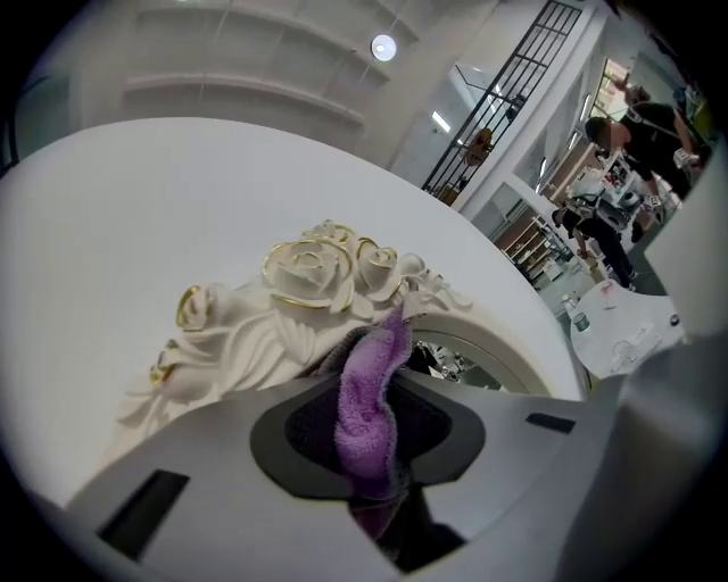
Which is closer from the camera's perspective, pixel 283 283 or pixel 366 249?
pixel 283 283

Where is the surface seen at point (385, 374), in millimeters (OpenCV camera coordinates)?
(12, 47, 87)

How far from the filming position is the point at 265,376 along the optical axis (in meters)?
0.07

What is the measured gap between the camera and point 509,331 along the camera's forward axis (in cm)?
20.2

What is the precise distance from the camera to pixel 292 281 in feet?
0.28

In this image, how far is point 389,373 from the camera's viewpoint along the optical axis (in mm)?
87

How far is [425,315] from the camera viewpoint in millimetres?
154

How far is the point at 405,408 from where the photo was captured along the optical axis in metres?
0.08

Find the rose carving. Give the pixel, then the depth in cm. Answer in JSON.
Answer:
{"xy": [320, 272], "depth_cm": 9.3}

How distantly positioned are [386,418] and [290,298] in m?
0.08

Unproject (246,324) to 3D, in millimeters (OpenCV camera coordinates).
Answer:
(-52, 17, 68)

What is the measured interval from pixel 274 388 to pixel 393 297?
3.89 inches

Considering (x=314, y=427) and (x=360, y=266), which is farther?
(x=360, y=266)

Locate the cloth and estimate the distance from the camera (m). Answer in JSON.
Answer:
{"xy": [370, 404], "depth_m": 0.083}

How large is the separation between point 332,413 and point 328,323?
0.169 feet

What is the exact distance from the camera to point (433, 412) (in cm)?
6.2

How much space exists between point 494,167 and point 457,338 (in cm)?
365.7

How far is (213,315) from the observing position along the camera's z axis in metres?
0.06

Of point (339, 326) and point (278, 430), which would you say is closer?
point (278, 430)
